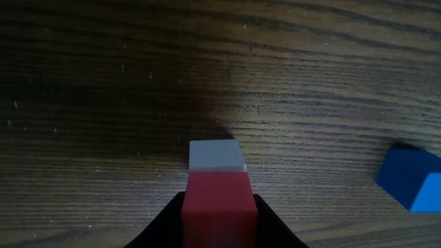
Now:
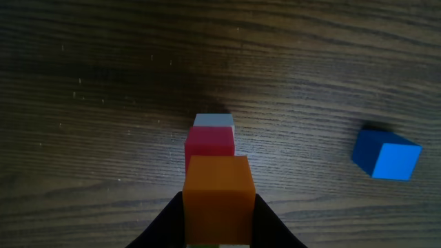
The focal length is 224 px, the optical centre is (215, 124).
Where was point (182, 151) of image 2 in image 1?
[171, 186]
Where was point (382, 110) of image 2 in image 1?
[416, 126]
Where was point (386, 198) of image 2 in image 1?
[408, 219]
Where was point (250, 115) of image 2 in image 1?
[259, 139]
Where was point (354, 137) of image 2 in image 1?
[382, 158]
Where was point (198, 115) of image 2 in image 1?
[192, 142]
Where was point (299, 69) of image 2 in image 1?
[323, 79]
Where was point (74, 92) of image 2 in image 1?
[9, 121]
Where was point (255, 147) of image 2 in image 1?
[265, 177]
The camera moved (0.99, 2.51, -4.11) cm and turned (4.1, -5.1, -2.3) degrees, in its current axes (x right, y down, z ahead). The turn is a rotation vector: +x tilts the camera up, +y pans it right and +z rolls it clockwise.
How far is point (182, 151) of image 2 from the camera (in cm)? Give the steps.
Same point in image 1: (171, 186)
Lens distortion: small
With the camera's turn undone = (171, 186) rotated by (-4.1, 5.1, 2.3) degrees = (188, 201)
Disparity in y = 201 - 151 = 50 px
Pixels from centre = 201 - 124 = 77 px
Depth = (focal length · move down - pixels from centre · move ahead) / disparity = (224 · 2.51 - 77 · (-4.11)) / 50 = (562.24 - (-316.47)) / 50 = 878.71 / 50 = 17.6 cm
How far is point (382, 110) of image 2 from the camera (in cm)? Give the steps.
Same point in image 1: (416, 126)
Lens distortion: small
With the camera's turn undone = (416, 126) rotated by (-4.1, 5.1, 2.3) degrees = (456, 152)
Disparity in x = 456 - 382 = 74 px
Pixels from centre = 456 - 215 = 241 px
Depth = (focal length · move right - pixels from centre · move ahead) / disparity = (224 · 0.99 - 241 · (-4.11)) / 74 = (221.76 - (-990.51)) / 74 = 1212.27 / 74 = 16.4 cm
